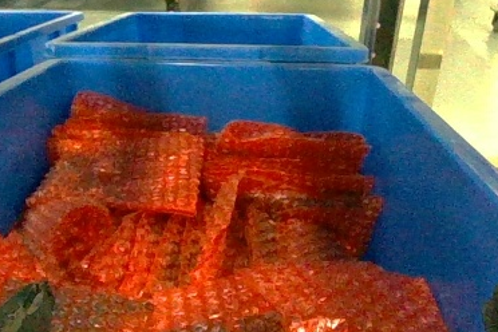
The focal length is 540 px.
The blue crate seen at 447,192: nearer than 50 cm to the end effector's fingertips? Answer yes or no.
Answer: yes
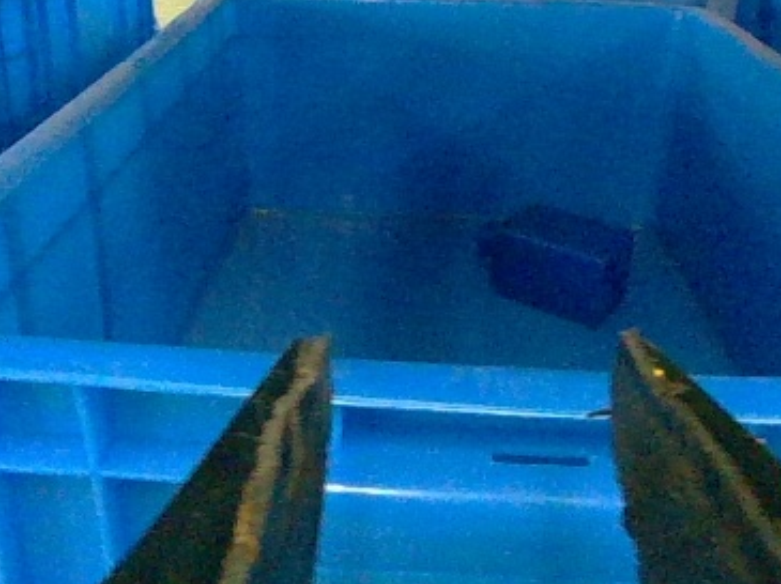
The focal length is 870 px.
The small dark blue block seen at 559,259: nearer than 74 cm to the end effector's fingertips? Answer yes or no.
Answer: yes
